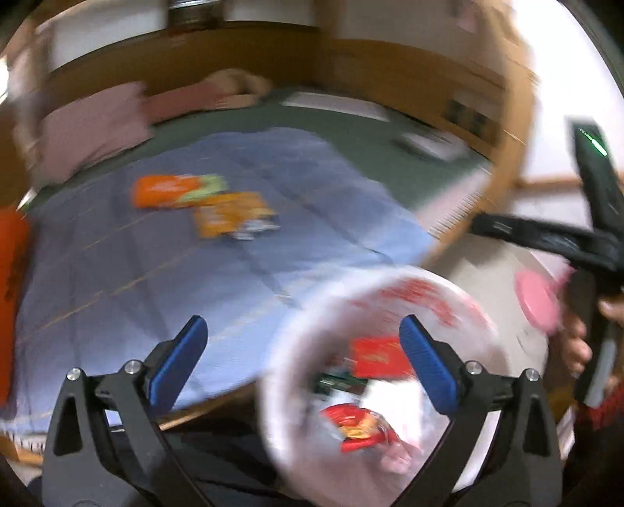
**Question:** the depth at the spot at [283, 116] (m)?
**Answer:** 0.878

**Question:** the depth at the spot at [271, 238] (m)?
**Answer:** 0.392

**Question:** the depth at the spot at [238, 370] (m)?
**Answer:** 0.247

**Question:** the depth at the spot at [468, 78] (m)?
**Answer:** 0.736

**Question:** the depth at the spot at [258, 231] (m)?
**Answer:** 0.399

